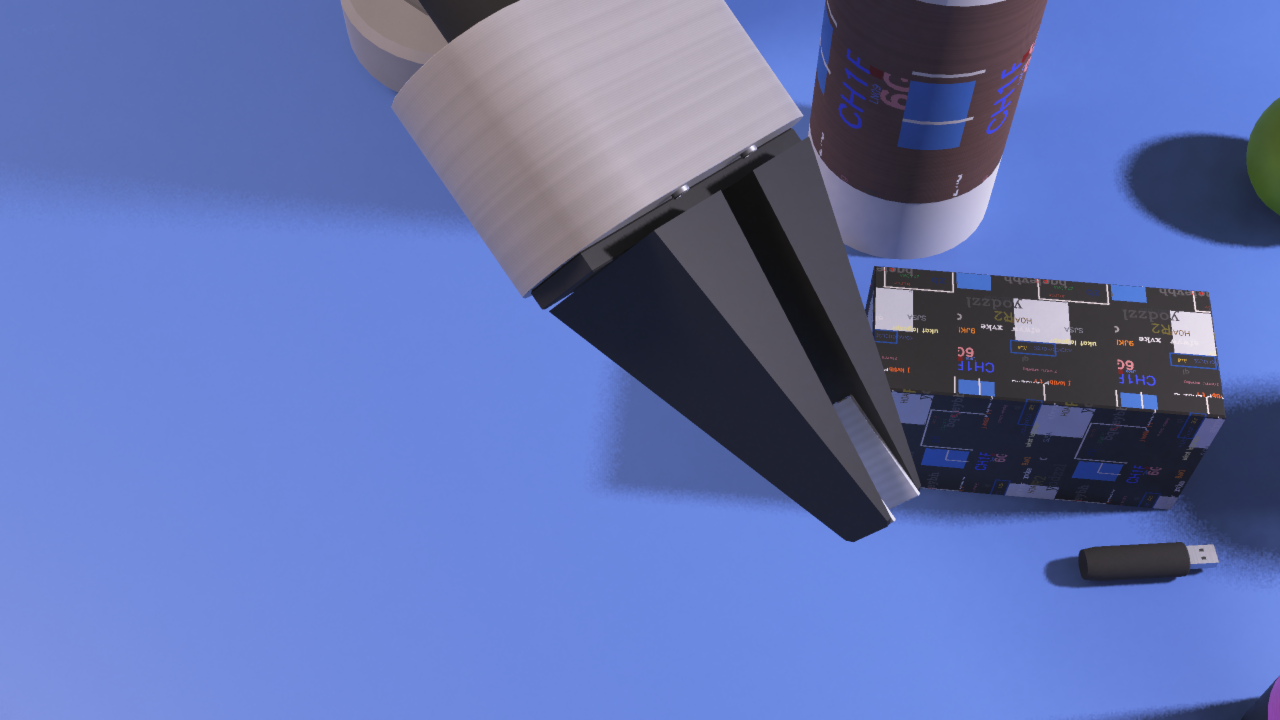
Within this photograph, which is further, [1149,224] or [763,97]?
[1149,224]

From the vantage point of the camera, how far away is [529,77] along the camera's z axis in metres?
0.372

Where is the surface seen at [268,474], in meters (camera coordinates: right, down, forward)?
(-0.156, 0.048, 0.635)

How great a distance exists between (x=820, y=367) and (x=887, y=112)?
0.755 ft

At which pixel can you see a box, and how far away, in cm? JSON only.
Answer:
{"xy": [1049, 384], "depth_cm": 57.1}

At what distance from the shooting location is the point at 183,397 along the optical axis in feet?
2.154

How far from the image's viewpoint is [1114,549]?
0.601 meters

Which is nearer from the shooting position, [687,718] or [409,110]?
[409,110]

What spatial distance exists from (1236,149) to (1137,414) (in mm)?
230

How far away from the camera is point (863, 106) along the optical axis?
628mm

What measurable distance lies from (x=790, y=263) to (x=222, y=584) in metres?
0.307

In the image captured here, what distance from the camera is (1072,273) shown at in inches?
27.24

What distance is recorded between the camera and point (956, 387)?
571 millimetres

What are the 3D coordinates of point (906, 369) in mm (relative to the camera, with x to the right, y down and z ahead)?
(101, 4, 575)

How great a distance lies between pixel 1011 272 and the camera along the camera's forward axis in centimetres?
69.2

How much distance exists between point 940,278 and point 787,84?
19.6 cm

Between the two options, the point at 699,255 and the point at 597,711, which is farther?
the point at 597,711

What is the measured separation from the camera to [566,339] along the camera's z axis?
0.673m
